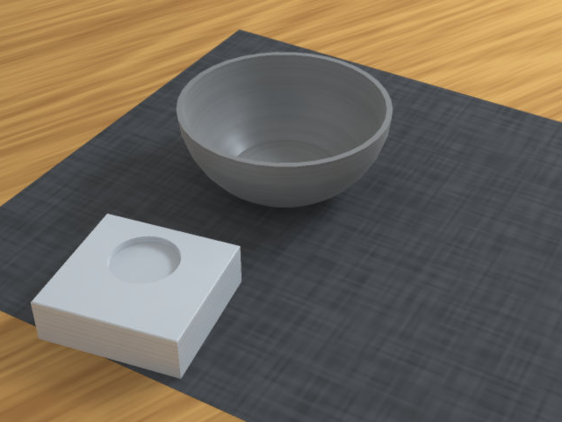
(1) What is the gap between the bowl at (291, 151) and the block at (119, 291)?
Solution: 0.03 m
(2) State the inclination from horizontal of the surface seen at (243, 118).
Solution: 51 degrees
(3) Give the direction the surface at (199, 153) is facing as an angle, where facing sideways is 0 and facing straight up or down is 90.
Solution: 9 degrees
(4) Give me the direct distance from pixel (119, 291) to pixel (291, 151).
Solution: 0.15 m
